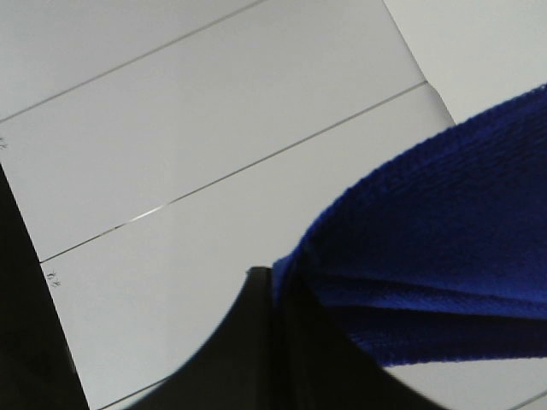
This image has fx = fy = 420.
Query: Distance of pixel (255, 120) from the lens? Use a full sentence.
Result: Relative to the camera, pixel (255, 120) sits at a depth of 1.130 meters.
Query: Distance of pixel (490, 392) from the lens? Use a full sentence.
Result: Relative to the camera, pixel (490, 392) sits at a depth of 0.973 meters.
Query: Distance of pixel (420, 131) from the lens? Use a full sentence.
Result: Relative to the camera, pixel (420, 131) sits at a depth of 1.123 meters.
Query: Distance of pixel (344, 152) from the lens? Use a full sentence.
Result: Relative to the camera, pixel (344, 152) sits at a depth of 1.115 meters.
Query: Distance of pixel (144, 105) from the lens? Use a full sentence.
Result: Relative to the camera, pixel (144, 105) sits at a depth of 1.144 meters.
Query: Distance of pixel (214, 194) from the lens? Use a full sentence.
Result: Relative to the camera, pixel (214, 194) sits at a depth of 1.103 meters.
